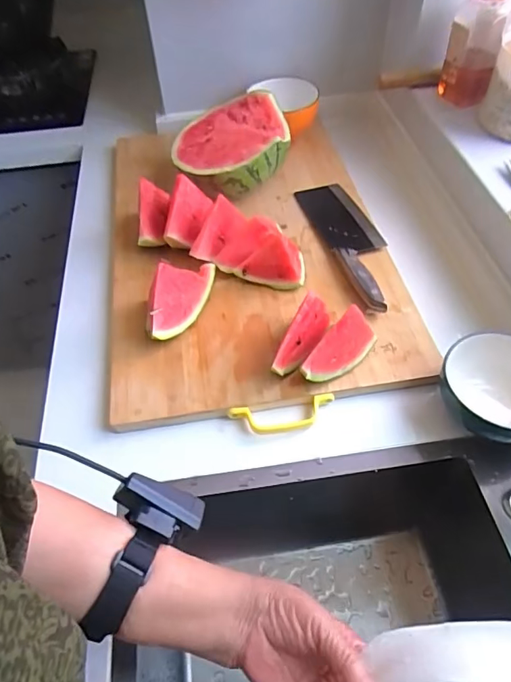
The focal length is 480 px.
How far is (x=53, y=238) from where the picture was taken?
1160mm

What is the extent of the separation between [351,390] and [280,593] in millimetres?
256

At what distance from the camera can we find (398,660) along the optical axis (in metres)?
0.33

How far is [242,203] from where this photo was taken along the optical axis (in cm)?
77.8

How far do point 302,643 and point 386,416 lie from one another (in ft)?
0.94

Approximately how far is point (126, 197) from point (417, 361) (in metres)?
0.57

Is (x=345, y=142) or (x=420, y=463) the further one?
(x=345, y=142)

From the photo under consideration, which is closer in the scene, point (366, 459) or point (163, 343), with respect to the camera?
point (366, 459)

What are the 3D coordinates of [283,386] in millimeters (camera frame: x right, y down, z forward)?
(33, 54, 561)

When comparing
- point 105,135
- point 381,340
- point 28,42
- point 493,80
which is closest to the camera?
point 381,340

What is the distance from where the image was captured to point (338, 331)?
53.3 centimetres

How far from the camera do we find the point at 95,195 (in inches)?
34.98

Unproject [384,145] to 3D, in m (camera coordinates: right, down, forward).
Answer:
(0.267, -0.405, 0.997)

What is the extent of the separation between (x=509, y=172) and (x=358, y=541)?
54.0 cm

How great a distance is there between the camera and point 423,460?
0.52 meters

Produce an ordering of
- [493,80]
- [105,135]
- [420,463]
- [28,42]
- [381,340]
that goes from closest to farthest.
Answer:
1. [420,463]
2. [381,340]
3. [493,80]
4. [105,135]
5. [28,42]

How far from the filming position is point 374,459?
1.706 ft

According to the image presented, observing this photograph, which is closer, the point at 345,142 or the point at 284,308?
the point at 284,308

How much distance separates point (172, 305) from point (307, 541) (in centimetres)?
34.6

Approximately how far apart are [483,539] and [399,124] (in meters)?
0.74

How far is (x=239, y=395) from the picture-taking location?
1.814ft

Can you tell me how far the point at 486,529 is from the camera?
26.05 inches

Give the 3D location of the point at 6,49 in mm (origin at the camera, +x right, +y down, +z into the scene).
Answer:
(-577, -674, 1111)
